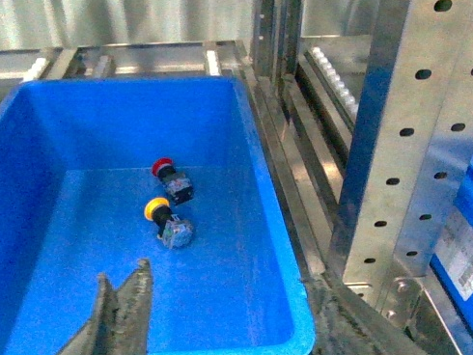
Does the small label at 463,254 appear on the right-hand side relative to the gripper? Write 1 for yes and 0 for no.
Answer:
1
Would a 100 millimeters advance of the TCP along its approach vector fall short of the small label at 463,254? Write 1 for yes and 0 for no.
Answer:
1
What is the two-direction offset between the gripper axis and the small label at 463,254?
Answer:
259 millimeters to the right, 176 millimeters down
